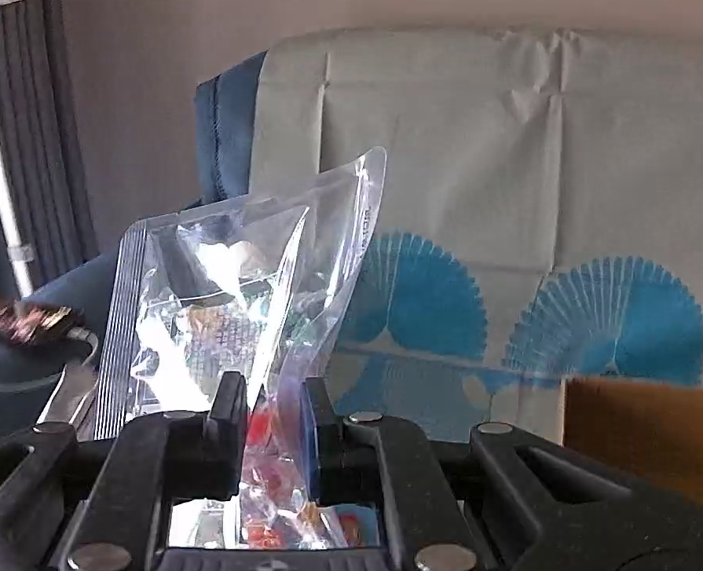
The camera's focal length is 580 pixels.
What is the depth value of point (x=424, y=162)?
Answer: approximately 73.4 centimeters
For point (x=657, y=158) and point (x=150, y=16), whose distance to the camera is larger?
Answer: point (x=150, y=16)
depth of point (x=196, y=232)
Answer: approximately 18.3 centimeters
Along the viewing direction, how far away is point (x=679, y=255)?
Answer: approximately 66.1 centimeters
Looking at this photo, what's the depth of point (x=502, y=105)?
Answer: approximately 69.2 centimeters
